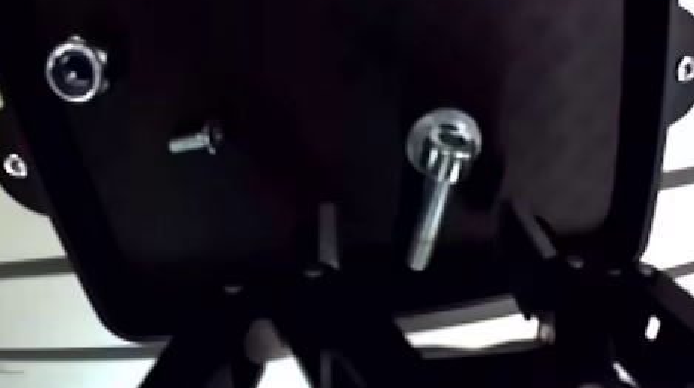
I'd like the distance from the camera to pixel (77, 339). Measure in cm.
Approx. 22.1cm

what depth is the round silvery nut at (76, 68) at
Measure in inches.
Approx. 5.8in

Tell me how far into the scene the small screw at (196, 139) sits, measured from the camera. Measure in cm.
Approx. 16.2cm

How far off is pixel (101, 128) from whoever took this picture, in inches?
Approx. 6.4in

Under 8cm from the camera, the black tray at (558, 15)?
Nope

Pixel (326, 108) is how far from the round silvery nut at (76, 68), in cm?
Approx. 7.4cm

